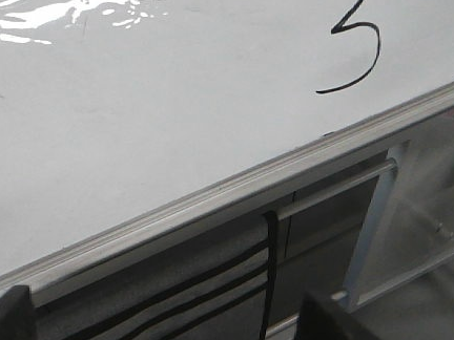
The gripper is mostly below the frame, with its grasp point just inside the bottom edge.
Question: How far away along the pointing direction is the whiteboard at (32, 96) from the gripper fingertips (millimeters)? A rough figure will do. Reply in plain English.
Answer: Roughly 206 mm.

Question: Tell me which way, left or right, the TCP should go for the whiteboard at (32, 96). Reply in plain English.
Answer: Hmm, left.

